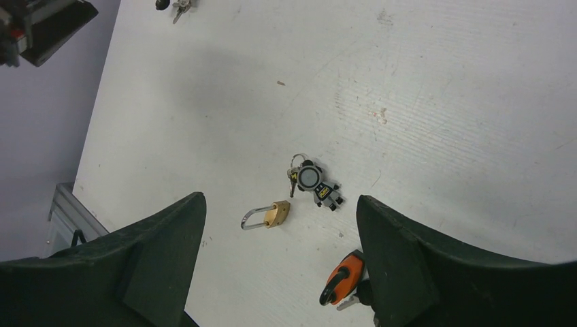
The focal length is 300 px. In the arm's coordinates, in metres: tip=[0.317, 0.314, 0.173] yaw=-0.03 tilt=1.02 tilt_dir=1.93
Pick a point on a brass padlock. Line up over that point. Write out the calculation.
Brass padlock: pixel (277, 211)
Spot straight below the gripper: (369, 186)
Error right in the picture ≈ -0.093 m
Error up in the picture ≈ -0.028 m
Picture right, in the arm's axes = (cos(yaw), sin(yaw)) = (cos(-0.03), sin(-0.03)) = (1.000, -0.030)
Picture up, in the arm's axes = (-sin(yaw), cos(yaw)) = (0.030, 1.000)
Move = error right × picture right + error up × picture up = -0.093 × (1.000, -0.030) + (-0.028) × (0.030, 1.000) = (-0.094, -0.025) m
Target = tip + move = (0.317, 0.314) + (-0.094, -0.025) = (0.223, 0.289) m
Length of the move = √((-0.094)² + (-0.025)²) = 0.097 m
Lined up to begin with (within 0.02 m)? 0.097 ≥ 0.02, so no
